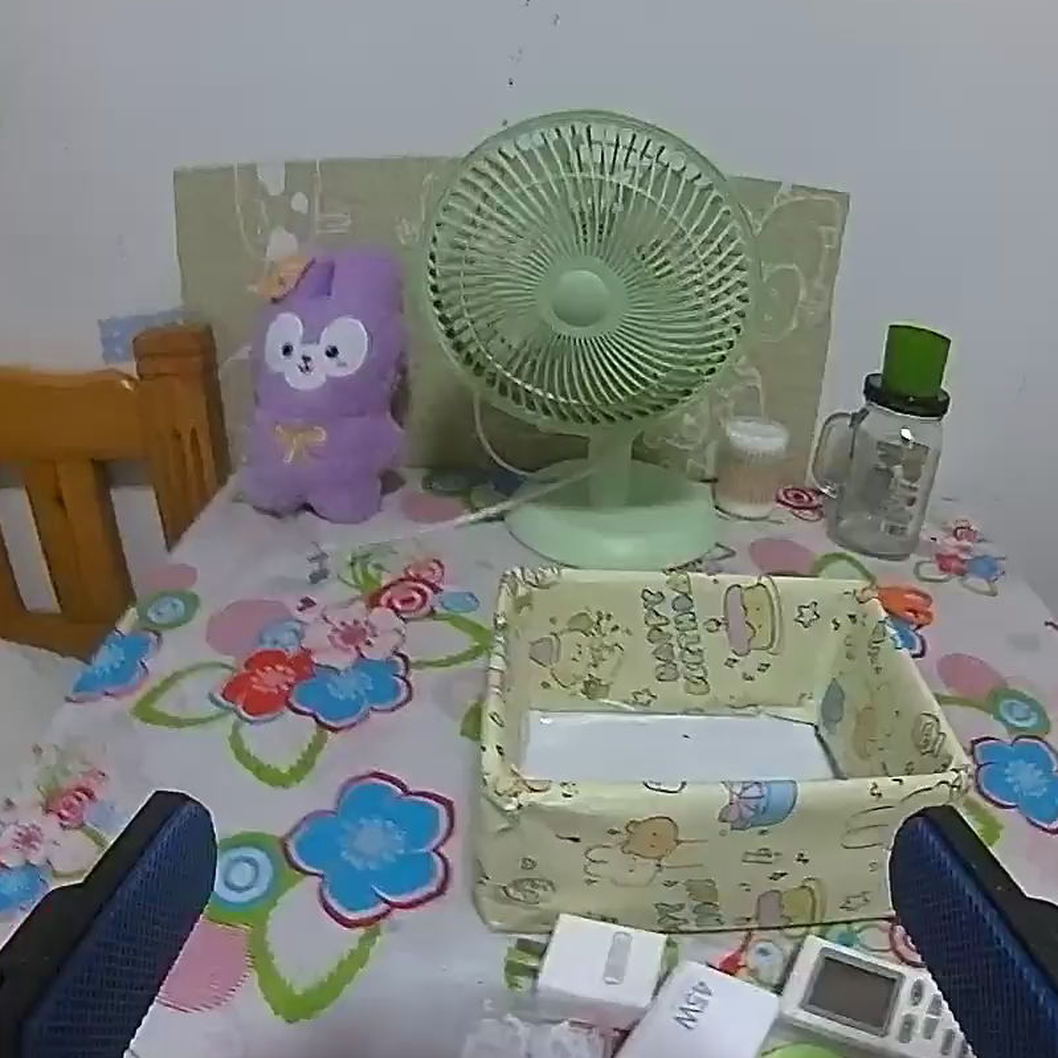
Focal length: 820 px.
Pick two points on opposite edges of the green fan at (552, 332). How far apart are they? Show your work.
Physical size ≈ 19.6 cm
Endpoints: (428, 312), (727, 361)
Apparent size = sqrt((727 - 428)^2 + (361 - 312)^2) = 303 px
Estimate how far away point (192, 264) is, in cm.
65.2
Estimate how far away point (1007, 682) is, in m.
0.497
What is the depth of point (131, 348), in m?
0.645
